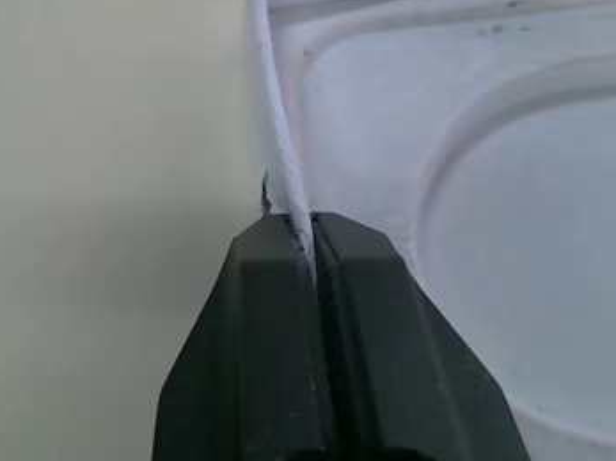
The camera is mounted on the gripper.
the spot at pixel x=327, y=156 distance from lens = 0.108 meters
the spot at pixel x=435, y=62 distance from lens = 0.114 meters
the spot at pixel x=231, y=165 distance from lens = 0.110 meters
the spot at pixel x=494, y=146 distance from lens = 0.115 meters
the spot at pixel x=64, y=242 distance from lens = 0.107 meters
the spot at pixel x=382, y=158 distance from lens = 0.110 meters
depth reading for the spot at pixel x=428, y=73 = 0.114 meters
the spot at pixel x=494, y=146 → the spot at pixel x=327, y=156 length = 0.028 meters
